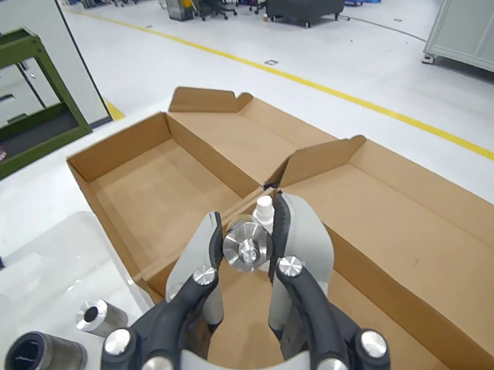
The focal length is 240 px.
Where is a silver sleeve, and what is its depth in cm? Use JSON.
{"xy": [98, 315], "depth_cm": 27.3}
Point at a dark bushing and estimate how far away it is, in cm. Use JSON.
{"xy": [46, 362], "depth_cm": 23.3}
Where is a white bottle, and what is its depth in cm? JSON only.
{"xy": [265, 208], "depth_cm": 23.5}
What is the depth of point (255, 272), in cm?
33.9
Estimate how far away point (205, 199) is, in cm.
42.6
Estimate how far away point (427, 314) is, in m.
0.237
